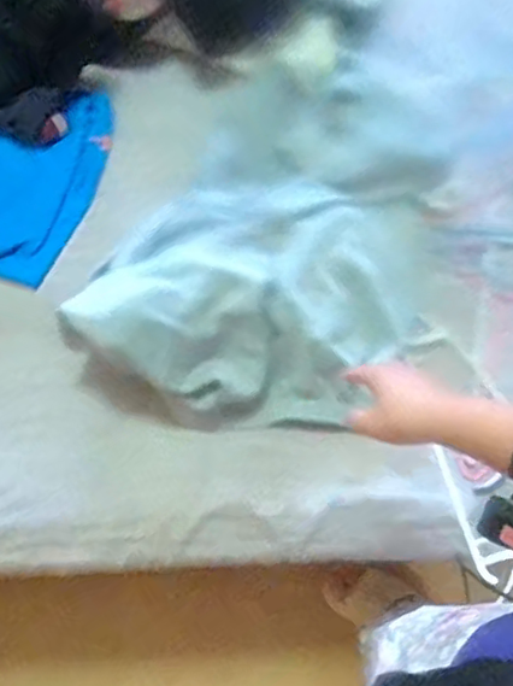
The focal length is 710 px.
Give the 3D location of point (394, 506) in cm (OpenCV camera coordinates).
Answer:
(16.9, 20.1, 85.1)

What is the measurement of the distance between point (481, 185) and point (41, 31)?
2.047 feet

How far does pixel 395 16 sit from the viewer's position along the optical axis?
103.1 cm

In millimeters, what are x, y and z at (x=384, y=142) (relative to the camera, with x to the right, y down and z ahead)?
(175, -269, 993)

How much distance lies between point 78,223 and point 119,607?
608 millimetres

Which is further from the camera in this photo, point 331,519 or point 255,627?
point 255,627

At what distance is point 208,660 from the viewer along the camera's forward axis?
1.115 metres

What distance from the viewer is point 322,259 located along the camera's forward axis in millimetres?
907

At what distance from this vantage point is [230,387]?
87.4 cm

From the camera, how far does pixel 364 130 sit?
3.283 ft

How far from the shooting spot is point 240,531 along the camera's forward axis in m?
0.855

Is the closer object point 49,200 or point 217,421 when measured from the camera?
point 217,421

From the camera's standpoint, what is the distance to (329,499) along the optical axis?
862 mm

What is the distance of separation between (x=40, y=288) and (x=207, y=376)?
263 millimetres

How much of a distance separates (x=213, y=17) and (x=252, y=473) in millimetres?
628

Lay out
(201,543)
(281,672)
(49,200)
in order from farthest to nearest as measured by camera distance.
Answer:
(281,672), (49,200), (201,543)

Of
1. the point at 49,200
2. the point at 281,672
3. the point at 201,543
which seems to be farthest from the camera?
the point at 281,672

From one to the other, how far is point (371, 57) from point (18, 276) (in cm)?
56.2

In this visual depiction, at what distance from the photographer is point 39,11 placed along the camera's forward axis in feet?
3.250

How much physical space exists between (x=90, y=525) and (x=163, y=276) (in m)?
0.316

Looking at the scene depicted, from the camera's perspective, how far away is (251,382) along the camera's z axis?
88.0 cm

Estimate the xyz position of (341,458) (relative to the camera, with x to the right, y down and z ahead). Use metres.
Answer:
(0.106, 0.145, 0.872)
